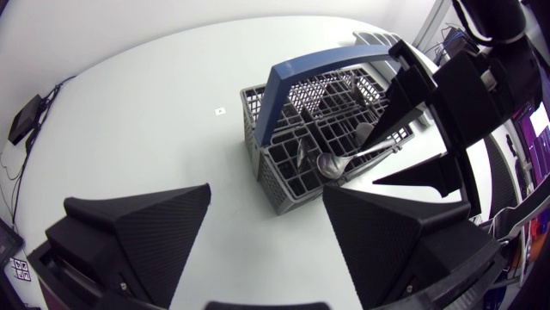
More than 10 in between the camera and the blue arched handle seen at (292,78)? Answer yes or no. No.
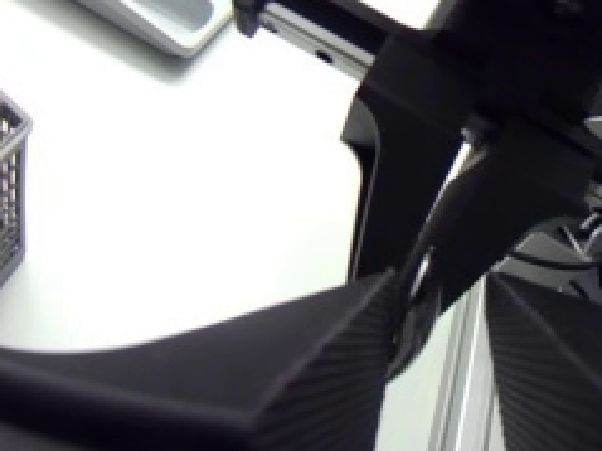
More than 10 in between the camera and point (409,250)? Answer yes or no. No.
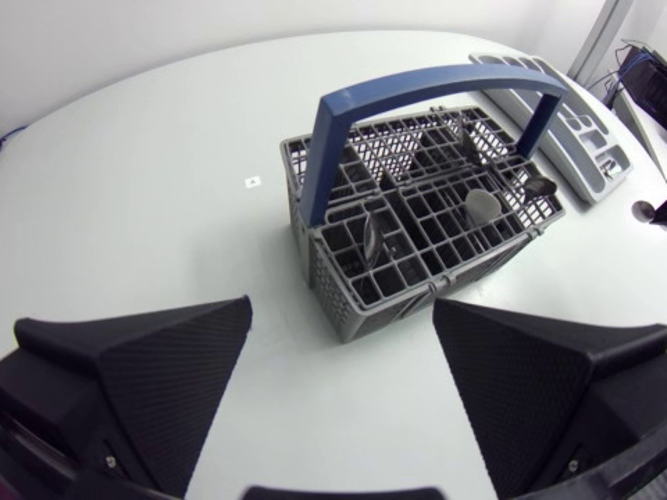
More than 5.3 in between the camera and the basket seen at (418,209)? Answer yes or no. Yes.
